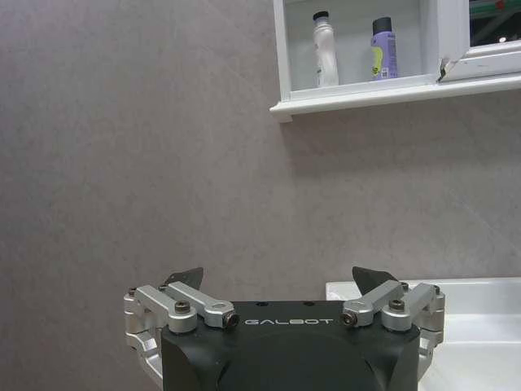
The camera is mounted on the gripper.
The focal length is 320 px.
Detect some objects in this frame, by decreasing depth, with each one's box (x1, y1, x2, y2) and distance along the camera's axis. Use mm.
1. white bottle: [313, 11, 339, 87]; 601 mm
2. purple bottle: [371, 17, 398, 80]; 589 mm
3. white sink: [326, 278, 521, 391]; 561 mm
4. white wall cabinet: [270, 0, 521, 122]; 544 mm

